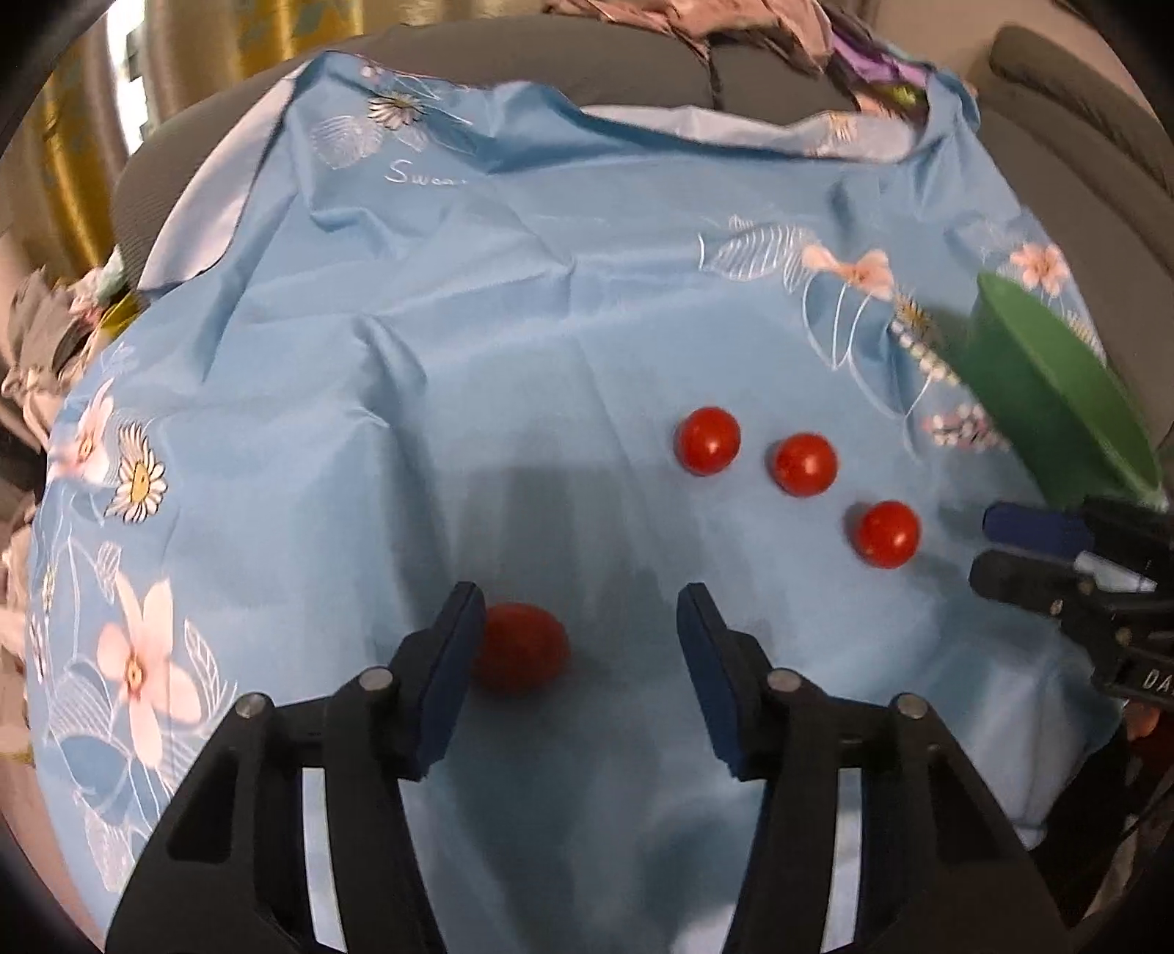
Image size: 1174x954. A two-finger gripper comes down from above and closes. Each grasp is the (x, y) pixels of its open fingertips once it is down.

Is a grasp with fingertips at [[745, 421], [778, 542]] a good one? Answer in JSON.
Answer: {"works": false, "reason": "slips"}

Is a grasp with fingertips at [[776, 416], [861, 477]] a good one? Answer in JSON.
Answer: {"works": false, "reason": "slips"}

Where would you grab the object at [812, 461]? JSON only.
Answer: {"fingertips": [[754, 442], [844, 509]]}

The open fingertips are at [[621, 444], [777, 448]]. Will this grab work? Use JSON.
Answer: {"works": false, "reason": "blocked"}

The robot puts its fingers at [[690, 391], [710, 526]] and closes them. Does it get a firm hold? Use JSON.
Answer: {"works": true}

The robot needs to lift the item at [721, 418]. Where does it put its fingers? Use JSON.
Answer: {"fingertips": [[632, 487], [765, 422]]}

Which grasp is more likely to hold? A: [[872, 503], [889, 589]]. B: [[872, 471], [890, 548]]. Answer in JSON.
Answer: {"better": "A", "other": "finger_hits_object"}

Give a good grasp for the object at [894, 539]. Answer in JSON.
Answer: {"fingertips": [[846, 500], [911, 589]]}

